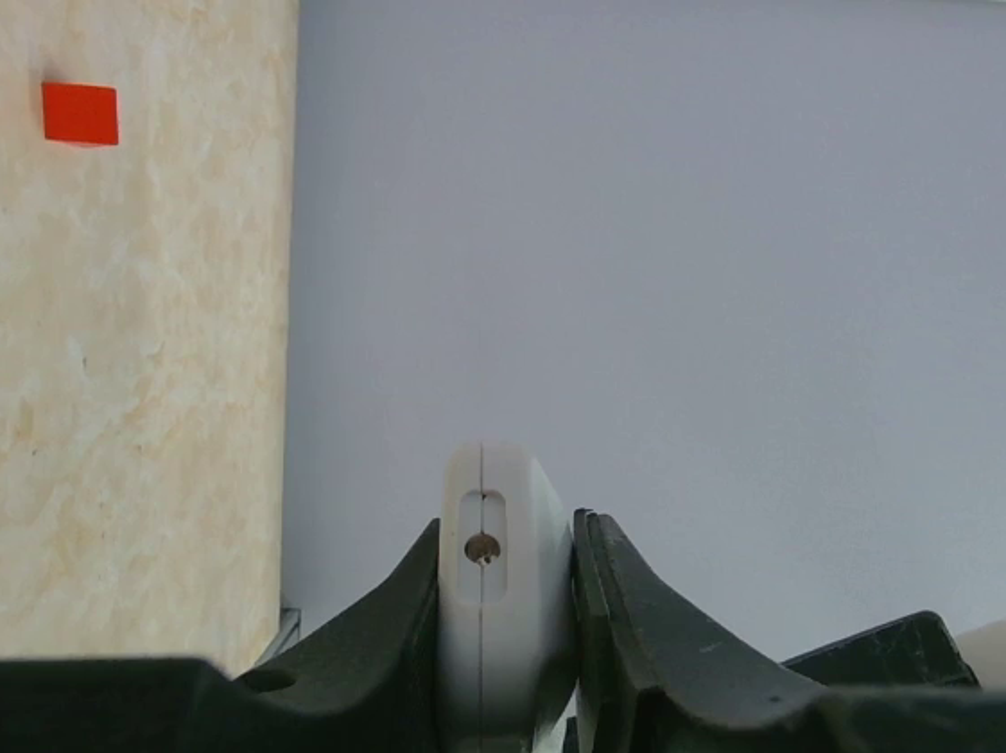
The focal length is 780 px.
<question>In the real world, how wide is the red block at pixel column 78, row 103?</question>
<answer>0.034 m.</answer>
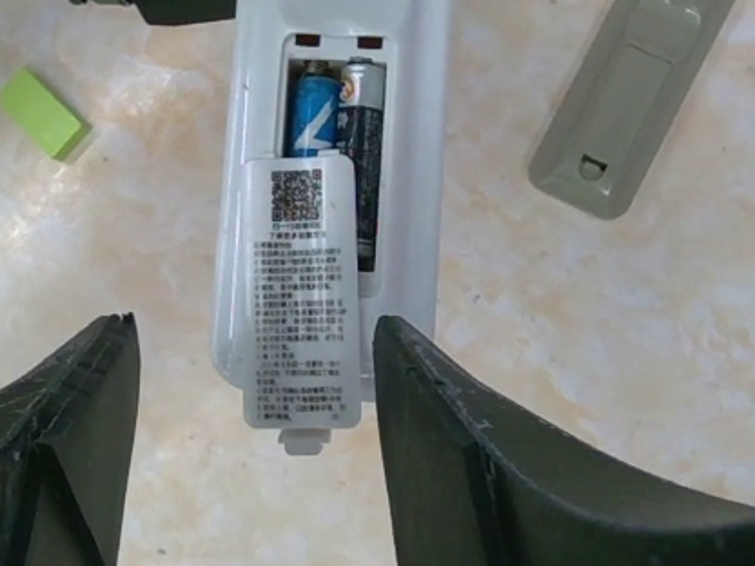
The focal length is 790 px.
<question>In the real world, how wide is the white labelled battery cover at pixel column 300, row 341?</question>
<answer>0.023 m.</answer>
